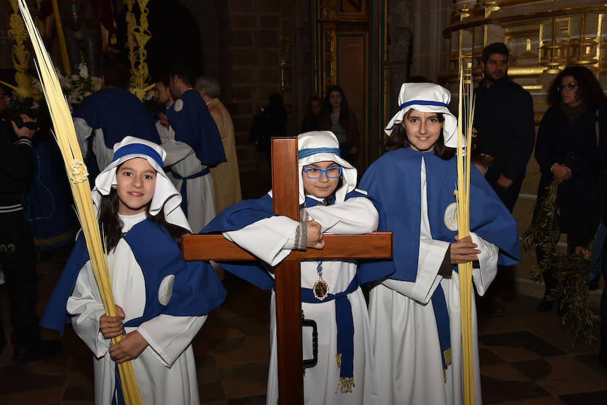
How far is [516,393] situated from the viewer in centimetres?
337

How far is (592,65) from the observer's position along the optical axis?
4492 millimetres

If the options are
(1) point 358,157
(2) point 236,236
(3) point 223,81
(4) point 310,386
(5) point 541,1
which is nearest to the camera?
(2) point 236,236

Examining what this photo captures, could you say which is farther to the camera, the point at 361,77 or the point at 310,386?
the point at 361,77

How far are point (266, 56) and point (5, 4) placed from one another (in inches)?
217

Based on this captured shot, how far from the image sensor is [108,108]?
14.7 ft

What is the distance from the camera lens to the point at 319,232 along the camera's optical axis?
1.84m

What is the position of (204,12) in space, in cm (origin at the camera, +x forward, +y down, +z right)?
(1384, -476, -247)

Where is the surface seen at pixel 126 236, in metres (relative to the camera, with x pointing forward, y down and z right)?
(2.14, 0.13, -0.68)

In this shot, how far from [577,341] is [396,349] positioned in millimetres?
2155

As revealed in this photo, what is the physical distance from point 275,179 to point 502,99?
3.15 meters

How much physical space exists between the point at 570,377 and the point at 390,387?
162cm

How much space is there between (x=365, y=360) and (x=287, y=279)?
82 cm

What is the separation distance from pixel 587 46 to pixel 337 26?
601 centimetres

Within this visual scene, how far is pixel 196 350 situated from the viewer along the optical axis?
403 centimetres

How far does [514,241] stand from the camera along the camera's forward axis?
2576 millimetres

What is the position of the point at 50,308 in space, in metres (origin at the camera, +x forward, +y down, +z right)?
(2.12, 0.41, -0.97)

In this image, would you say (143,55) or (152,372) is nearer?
(152,372)

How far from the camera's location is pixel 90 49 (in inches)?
222

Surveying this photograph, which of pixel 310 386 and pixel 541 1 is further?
pixel 541 1

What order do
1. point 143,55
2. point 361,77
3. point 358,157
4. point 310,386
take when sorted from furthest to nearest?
point 361,77 → point 358,157 → point 143,55 → point 310,386

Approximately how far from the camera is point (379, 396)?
2561 millimetres

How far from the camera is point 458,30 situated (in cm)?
526
